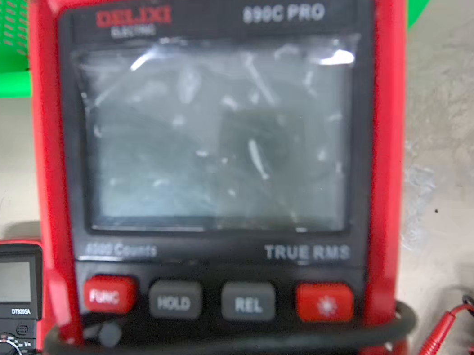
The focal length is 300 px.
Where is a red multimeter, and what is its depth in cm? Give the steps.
Location: (217, 131)
Endpoints: (40, 201), (400, 194)
Size in the image = sqrt((400 - 40)**2 + (201 - 194)**2) = 360 px
Physical size ~ 8.1 cm
Depth = focal length * physical size / size in the image = 300 * 8.1 / 360 = 6.8 cm
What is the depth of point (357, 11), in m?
0.061
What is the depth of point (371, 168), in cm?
6.5
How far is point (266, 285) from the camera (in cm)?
6.7
